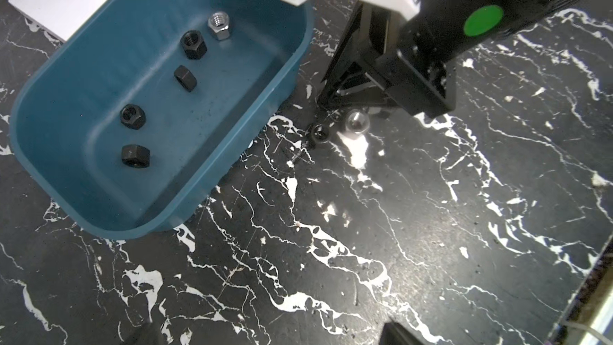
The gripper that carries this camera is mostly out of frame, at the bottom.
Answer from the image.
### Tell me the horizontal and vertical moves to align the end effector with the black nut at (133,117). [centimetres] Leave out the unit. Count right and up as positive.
[-14.2, +5.2]

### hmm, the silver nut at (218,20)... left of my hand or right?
left

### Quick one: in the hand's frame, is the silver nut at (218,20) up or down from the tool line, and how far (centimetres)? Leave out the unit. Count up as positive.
+13.8

